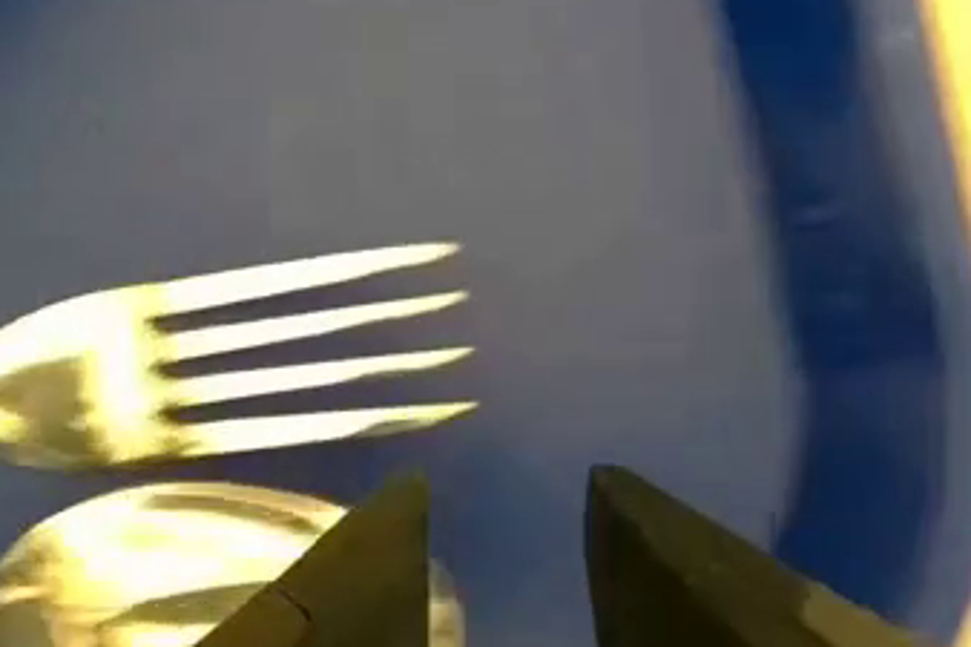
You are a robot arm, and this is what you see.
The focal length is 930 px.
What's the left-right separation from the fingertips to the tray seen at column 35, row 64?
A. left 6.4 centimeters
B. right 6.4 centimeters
A
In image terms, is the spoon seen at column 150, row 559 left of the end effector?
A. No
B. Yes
B
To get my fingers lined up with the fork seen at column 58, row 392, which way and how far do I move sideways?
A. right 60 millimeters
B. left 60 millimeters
B
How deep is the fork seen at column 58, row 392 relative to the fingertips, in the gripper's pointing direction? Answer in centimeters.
2.1 centimeters
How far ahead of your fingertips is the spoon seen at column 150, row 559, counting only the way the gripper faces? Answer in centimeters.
1.2 centimeters
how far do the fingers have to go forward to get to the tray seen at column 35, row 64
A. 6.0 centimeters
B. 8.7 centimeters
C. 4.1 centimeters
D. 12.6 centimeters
C
